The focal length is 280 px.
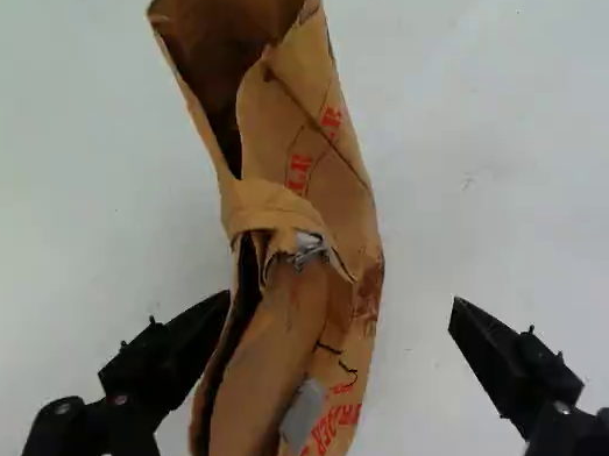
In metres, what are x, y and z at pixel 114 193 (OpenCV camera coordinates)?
(-0.304, -0.055, 0.493)

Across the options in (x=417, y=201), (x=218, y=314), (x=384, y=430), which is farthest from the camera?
(x=417, y=201)

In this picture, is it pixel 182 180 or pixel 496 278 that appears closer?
pixel 496 278

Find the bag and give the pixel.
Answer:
(306, 333)

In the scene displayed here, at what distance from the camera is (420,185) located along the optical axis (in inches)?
17.17

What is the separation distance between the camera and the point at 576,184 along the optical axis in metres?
0.41

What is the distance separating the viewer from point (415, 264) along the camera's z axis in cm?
40.4

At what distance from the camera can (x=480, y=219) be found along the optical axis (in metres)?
0.41

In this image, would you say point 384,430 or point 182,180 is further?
point 182,180

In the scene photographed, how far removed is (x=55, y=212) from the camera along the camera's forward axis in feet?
1.63

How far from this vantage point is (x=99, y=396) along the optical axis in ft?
1.34

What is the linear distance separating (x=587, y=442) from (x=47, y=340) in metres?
0.60

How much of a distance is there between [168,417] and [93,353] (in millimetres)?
145

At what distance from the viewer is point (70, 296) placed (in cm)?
45.5

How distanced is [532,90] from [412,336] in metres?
0.49

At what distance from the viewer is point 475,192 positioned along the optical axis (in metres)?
0.42

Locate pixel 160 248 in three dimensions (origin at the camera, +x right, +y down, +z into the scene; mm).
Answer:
(-220, 32, 458)

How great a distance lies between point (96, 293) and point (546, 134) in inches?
30.61
